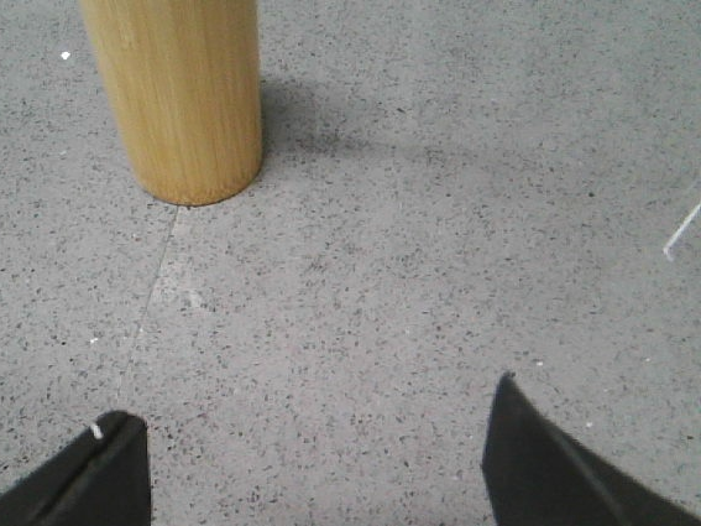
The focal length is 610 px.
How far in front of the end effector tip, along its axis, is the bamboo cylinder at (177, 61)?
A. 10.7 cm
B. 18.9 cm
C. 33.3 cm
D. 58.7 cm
B
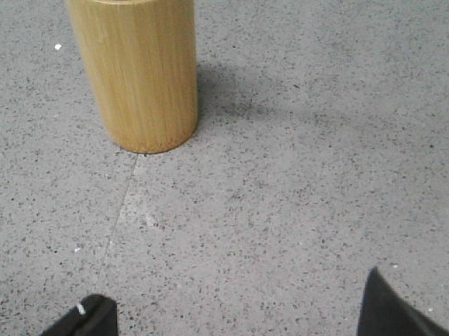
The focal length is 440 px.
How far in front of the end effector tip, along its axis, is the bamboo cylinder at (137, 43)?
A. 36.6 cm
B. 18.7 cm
B
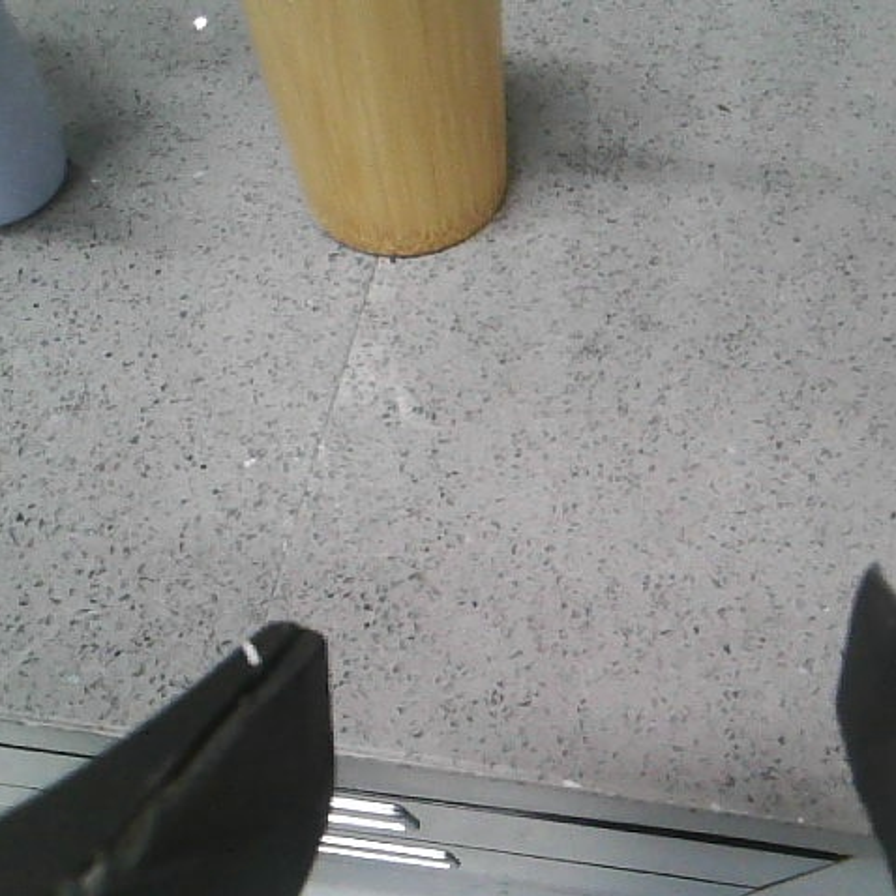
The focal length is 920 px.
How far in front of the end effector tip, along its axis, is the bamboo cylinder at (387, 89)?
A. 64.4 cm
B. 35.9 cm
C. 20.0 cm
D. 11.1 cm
C
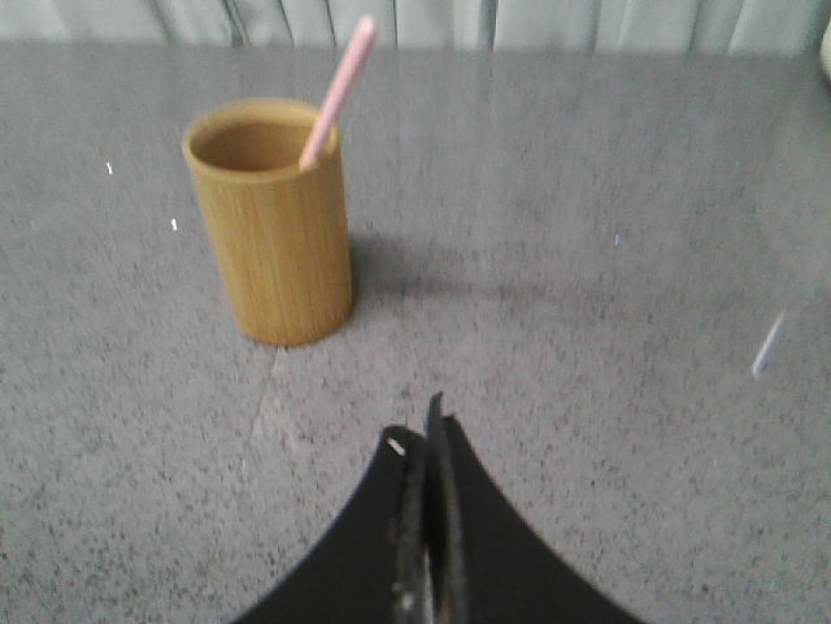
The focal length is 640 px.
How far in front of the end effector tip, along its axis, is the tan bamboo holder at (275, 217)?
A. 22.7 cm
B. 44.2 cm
A
